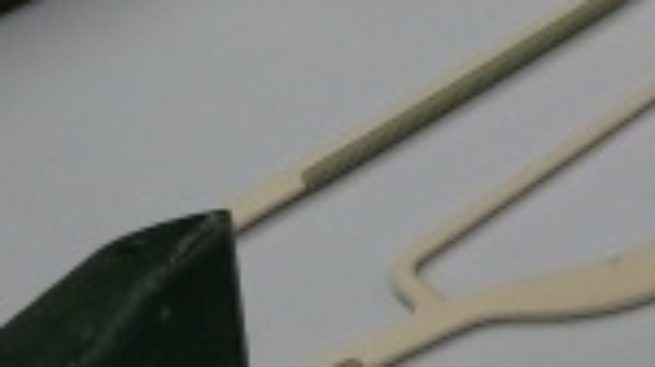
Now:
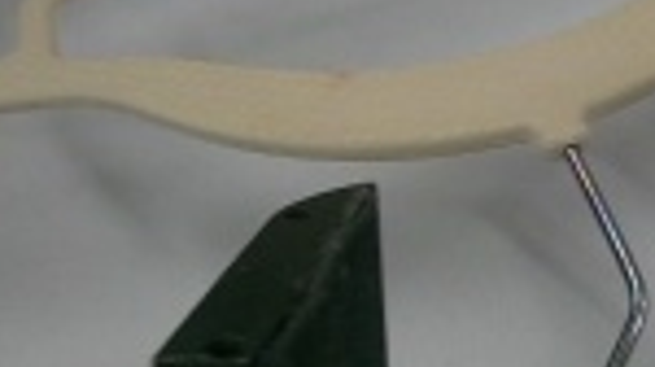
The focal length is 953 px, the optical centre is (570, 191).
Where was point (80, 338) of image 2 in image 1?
hidden
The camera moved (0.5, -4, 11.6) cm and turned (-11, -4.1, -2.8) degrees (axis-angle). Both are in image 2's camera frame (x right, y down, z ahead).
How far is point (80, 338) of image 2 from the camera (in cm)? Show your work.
Same point in image 1: hidden, so can't triangulate
Depth ≈ 16.3 cm
